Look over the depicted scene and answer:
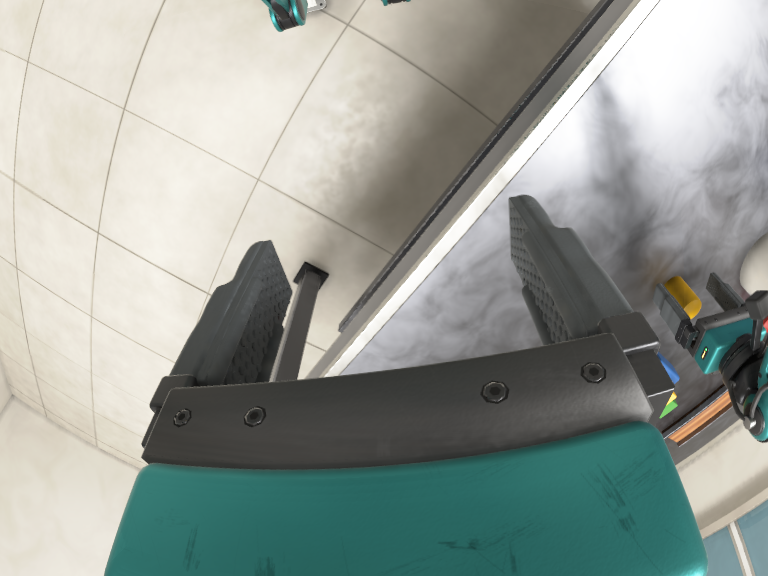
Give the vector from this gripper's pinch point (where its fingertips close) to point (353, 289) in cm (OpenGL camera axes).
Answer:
(-12.5, -2.3, -136.5)

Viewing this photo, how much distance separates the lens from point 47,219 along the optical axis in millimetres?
1298

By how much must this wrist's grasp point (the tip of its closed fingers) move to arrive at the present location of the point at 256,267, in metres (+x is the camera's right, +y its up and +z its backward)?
(-0.050, -0.009, 0.019)

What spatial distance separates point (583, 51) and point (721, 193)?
0.27 m

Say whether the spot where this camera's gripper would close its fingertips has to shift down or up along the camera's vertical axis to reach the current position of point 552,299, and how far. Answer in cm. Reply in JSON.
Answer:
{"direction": "down", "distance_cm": 2.0}

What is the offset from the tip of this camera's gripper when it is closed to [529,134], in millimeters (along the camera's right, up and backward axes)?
(139, 133, -182)

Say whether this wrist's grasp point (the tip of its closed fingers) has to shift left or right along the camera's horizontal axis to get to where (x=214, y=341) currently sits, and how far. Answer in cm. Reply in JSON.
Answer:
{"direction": "left", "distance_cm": 5.3}

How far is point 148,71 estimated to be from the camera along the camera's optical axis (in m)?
0.98

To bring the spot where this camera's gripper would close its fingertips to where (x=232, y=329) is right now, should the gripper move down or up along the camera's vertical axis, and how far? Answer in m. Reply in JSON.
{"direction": "down", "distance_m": 0.029}

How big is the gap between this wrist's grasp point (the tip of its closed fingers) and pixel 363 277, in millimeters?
1332

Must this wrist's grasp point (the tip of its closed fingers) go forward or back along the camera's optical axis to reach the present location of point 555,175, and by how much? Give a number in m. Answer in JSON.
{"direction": "forward", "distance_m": 0.210}

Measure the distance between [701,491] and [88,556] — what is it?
5.33 meters

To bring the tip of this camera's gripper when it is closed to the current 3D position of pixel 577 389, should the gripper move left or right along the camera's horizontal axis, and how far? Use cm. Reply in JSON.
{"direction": "right", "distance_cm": 2.8}

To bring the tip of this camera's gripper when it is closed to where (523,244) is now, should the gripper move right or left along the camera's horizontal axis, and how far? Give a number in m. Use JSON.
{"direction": "right", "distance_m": 0.041}

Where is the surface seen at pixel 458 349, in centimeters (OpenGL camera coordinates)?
(10.2, -8.4, -51.4)

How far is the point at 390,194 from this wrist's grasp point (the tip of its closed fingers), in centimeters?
116.2

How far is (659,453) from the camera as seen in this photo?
42 millimetres

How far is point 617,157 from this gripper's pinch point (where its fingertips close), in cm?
33.8

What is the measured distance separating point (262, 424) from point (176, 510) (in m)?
0.02

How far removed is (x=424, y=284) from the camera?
1.473 feet
